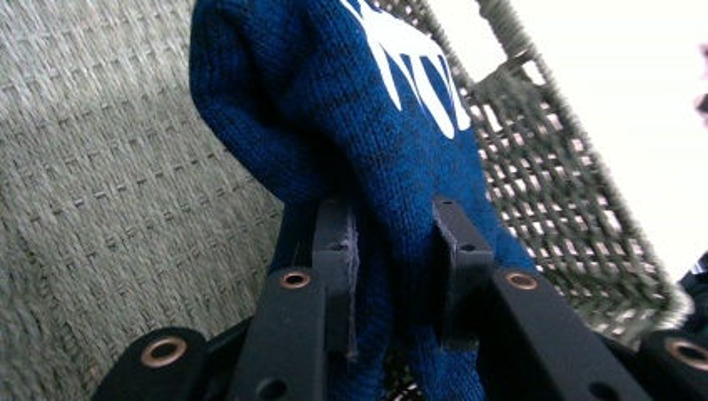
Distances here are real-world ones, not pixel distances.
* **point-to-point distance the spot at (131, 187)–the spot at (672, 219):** 47.7 cm
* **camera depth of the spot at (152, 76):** 22.5 cm
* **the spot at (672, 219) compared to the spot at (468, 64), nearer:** the spot at (468, 64)
